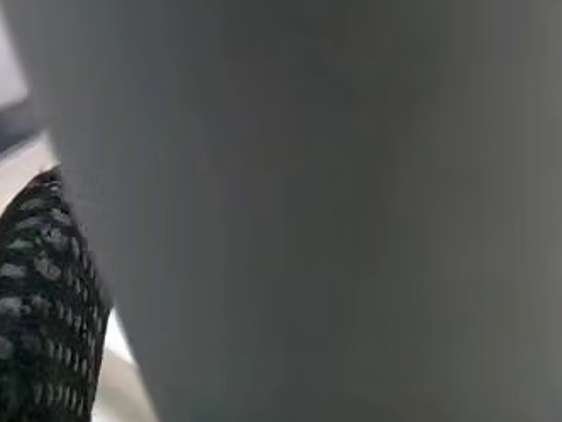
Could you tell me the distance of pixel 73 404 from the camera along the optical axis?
0.219ft

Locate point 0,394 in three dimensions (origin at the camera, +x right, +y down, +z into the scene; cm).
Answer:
(-2.4, 1.6, 5.9)

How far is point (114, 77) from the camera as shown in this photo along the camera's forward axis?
0.177 ft

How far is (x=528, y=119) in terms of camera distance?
5.3cm

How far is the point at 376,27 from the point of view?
4.8cm

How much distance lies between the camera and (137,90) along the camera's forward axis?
2.11 inches

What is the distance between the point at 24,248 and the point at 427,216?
0.041 meters

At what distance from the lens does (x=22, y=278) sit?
0.067 meters

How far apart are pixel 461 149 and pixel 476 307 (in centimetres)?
1.4

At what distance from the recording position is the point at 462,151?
53 millimetres

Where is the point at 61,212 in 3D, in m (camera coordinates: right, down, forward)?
(-0.025, 0.000, 0.075)

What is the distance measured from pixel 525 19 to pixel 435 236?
0.018 metres

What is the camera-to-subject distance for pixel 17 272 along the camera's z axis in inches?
2.66

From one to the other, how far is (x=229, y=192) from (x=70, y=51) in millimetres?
18

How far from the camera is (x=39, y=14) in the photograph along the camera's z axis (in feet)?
0.181

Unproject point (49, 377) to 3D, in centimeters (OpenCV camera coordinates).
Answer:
(-2.1, 1.5, 6.3)
